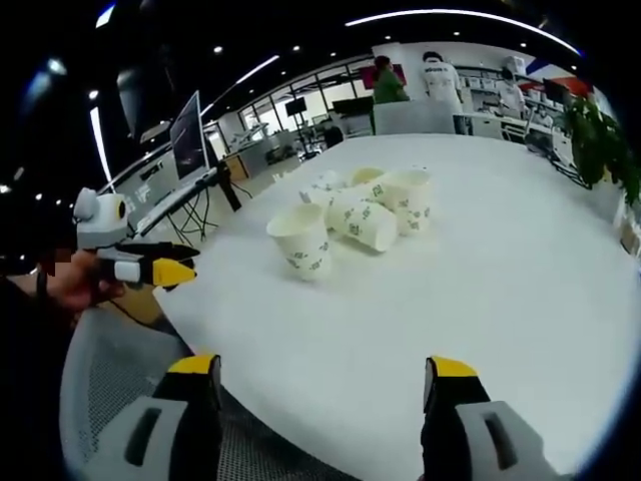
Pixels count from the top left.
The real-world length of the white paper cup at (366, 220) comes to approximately 10.3 cm.
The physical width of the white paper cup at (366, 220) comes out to 5.6 cm.
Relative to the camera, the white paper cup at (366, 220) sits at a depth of 26.1 cm.
